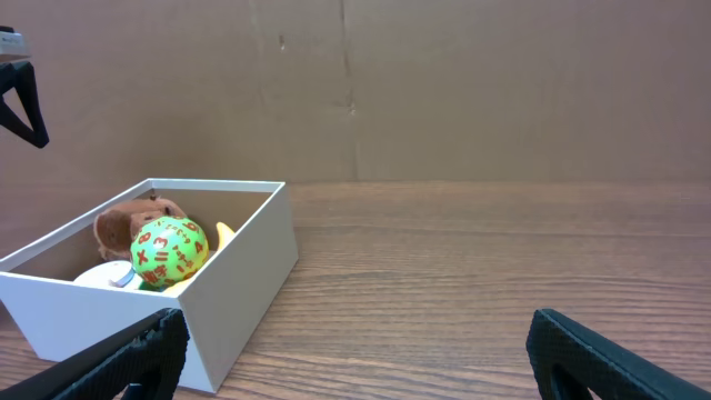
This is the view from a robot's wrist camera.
So is the box near 240,277 left of the fingers, or right of them?
Answer: left
If the end effector travels 4.2 in straight along where it's pointed, does it stop short of the box near 240,277? Write 1 for yes and 0 for no.
Answer: 1
